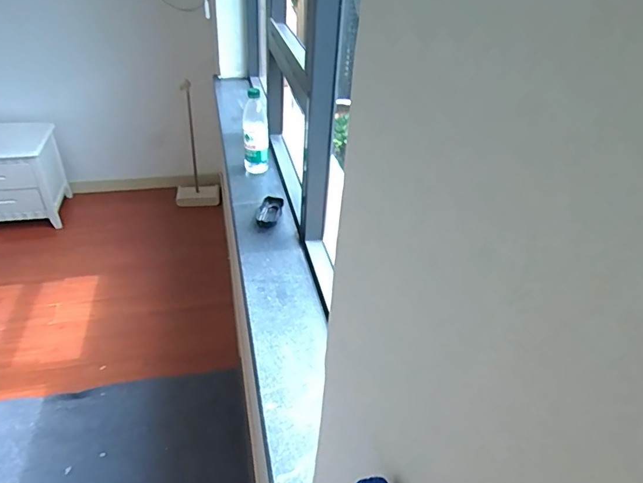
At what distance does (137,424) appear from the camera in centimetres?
165.8

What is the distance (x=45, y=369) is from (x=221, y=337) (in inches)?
27.71

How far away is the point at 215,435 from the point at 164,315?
70.7cm

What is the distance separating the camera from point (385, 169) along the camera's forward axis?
1.298 feet

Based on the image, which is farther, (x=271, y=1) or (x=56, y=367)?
(x=56, y=367)

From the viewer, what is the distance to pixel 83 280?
2235mm

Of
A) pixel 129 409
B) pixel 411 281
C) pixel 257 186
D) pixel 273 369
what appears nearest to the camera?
pixel 411 281

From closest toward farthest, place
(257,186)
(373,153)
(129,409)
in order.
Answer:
(373,153) → (257,186) → (129,409)

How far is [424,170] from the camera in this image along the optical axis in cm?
40.8

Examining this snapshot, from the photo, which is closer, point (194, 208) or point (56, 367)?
point (56, 367)

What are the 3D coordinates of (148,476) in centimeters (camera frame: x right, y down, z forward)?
(-56.9, 77.2, 151.0)

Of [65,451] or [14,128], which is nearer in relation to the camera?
[65,451]

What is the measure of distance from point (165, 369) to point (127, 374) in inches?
5.94

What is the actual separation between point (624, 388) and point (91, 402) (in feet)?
5.785

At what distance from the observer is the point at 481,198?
0.434m

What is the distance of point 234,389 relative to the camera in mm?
1779

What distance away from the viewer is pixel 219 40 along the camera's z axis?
2.147 m

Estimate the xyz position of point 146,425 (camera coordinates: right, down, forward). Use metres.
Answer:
(-0.636, 0.667, 1.663)

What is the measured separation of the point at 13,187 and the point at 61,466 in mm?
1514

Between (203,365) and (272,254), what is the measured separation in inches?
43.01

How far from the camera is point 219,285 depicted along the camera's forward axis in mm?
2274

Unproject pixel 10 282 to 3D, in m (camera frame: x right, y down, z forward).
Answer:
(-1.516, 0.202, 2.227)

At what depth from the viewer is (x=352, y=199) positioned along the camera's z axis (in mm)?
403
